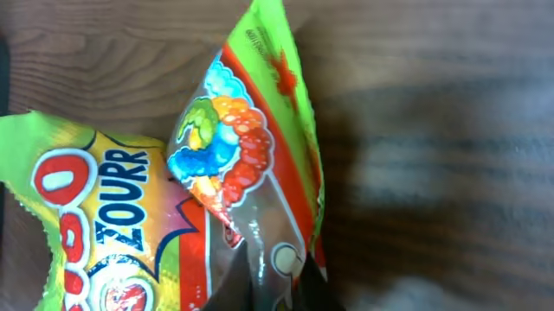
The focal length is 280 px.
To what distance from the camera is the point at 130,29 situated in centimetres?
18.2

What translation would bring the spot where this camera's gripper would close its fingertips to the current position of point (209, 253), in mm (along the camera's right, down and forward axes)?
(-24, 2, 8)

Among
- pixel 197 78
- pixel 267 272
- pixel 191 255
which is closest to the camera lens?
pixel 267 272

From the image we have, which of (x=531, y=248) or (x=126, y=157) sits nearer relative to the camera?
(x=531, y=248)

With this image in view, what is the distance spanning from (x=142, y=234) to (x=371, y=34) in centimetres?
11.2

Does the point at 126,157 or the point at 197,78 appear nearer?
the point at 126,157

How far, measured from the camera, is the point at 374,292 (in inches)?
4.16

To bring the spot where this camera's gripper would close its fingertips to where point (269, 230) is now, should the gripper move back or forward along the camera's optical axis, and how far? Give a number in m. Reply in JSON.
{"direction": "back", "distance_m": 0.020}

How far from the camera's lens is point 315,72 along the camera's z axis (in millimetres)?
117

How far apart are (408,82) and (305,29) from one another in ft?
0.159

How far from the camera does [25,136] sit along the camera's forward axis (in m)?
0.107

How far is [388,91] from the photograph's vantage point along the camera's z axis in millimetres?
103

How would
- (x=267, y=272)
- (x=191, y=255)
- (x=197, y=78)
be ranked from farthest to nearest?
(x=197, y=78) > (x=191, y=255) > (x=267, y=272)

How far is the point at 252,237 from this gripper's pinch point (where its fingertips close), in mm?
24

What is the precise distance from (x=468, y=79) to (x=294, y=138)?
6.0 cm

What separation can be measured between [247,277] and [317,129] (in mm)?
68

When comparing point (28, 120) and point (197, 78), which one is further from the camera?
point (197, 78)

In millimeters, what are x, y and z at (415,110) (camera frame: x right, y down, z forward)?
(50, -16, 98)

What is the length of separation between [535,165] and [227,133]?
9.2cm

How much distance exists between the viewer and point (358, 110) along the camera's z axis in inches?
4.26

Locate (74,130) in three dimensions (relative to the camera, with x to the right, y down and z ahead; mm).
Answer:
(-81, -9, 112)

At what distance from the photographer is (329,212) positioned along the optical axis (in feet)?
0.376

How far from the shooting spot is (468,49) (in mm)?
90

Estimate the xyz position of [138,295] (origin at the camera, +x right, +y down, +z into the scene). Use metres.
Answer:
(-0.047, 0.049, 0.096)

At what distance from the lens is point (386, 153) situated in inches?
4.07

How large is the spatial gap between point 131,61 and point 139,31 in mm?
20

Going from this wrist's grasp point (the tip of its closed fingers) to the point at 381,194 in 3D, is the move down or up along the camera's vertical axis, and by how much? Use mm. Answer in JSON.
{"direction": "up", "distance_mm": 20}
